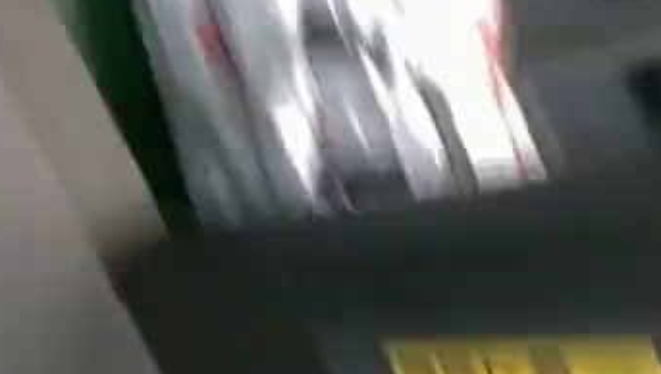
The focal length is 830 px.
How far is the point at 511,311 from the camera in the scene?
0.956ft

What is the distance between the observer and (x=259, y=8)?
0.411 m

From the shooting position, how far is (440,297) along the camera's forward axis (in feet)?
0.998

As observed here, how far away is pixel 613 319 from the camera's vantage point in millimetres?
273

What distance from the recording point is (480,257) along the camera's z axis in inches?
11.49

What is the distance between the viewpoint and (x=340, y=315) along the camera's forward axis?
32.8 cm
